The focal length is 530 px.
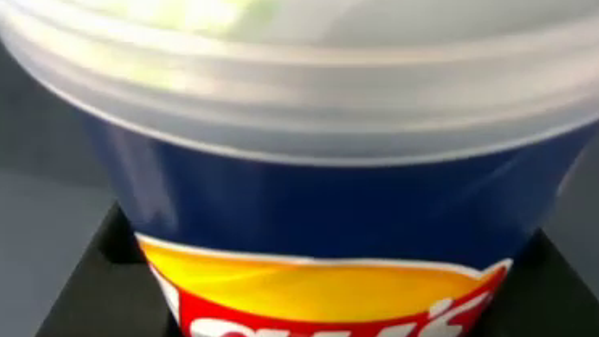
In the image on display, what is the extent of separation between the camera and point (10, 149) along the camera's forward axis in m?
0.33

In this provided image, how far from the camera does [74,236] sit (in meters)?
0.29

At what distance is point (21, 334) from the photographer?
0.26m

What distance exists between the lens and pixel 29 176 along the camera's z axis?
1.042ft

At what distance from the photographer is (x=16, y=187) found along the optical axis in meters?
0.31

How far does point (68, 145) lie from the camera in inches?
13.06

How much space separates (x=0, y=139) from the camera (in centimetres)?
33.6

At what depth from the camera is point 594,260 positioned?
0.28 m

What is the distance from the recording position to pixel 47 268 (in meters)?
0.28
